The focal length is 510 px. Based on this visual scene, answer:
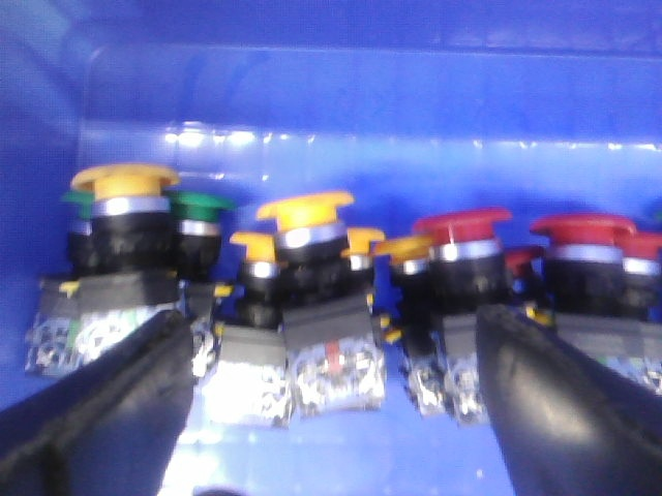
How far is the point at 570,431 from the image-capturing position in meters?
0.078

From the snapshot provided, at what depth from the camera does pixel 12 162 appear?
201mm

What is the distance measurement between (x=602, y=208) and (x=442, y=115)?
0.298 ft

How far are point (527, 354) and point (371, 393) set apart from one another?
0.351 feet

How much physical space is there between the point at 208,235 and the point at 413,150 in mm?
109

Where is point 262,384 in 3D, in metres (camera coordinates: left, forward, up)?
(0.029, 0.214, -0.067)

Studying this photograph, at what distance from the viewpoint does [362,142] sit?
25.5 cm

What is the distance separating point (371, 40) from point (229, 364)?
0.543 ft

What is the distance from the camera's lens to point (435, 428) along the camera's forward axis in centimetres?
24.2

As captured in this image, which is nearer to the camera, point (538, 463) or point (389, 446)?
point (538, 463)

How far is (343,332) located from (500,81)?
0.507 feet

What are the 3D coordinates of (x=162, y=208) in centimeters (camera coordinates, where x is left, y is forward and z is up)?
(6.5, 19.5, 0.6)

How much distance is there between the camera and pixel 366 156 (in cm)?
25.4

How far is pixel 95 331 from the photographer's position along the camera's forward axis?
0.184 m

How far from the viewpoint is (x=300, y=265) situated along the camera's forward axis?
0.188 m

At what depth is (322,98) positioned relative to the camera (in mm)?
257

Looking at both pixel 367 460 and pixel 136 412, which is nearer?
pixel 136 412

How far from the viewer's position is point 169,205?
0.200 m

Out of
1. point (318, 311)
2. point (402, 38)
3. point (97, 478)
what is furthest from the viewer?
point (402, 38)

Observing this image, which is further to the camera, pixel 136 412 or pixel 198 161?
pixel 198 161

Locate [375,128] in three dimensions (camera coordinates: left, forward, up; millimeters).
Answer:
(-22, 256, 49)

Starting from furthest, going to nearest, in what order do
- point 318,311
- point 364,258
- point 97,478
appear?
1. point 364,258
2. point 318,311
3. point 97,478

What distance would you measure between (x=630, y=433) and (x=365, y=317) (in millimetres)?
124
